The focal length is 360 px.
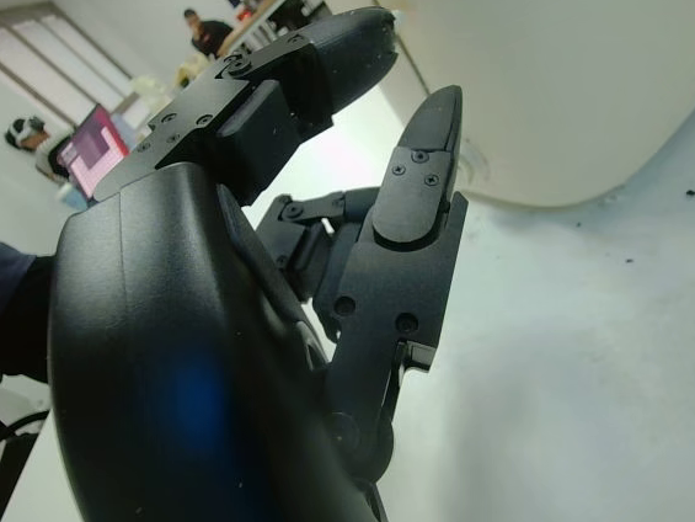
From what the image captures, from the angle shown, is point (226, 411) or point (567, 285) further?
point (567, 285)

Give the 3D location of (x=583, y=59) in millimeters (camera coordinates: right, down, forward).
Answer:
(71, -61, 112)

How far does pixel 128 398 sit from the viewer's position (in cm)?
3.8

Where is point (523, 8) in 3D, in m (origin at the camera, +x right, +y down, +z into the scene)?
(0.049, -0.071, 0.103)

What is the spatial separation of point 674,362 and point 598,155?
7.2 centimetres

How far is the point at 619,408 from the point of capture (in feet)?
0.369

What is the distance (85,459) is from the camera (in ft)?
0.121

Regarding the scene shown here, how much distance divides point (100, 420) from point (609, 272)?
0.518 ft

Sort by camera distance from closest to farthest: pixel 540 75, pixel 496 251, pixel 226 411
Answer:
pixel 226 411
pixel 540 75
pixel 496 251

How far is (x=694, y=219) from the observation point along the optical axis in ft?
0.428

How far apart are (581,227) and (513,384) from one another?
7.2 cm

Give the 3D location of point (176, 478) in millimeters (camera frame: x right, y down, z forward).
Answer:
(-17, 22, 35)

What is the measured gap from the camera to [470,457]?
0.128 meters

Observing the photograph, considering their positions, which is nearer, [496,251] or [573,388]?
[573,388]

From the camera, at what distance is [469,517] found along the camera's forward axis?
11.8 centimetres

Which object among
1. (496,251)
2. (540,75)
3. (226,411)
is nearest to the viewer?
(226,411)

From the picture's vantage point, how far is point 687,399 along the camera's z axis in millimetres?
104

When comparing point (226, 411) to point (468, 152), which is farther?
point (468, 152)

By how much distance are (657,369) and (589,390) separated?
0.76 inches

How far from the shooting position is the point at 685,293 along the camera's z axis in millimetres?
119

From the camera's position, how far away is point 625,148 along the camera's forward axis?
0.440 feet

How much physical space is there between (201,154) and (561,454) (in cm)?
13.1
